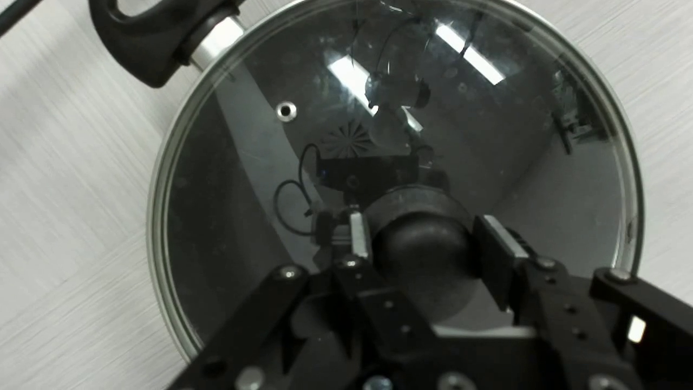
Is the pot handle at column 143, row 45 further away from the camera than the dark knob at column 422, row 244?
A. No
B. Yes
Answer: B
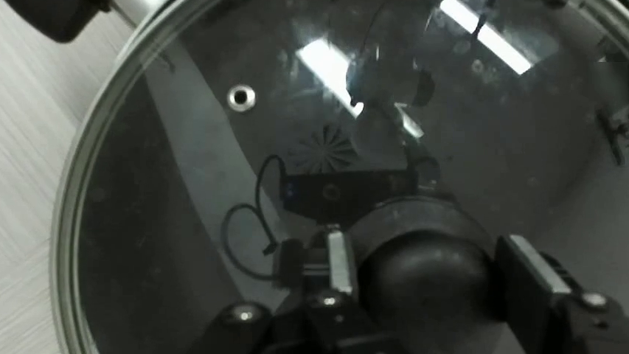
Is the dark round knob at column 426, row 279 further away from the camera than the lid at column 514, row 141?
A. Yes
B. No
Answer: B
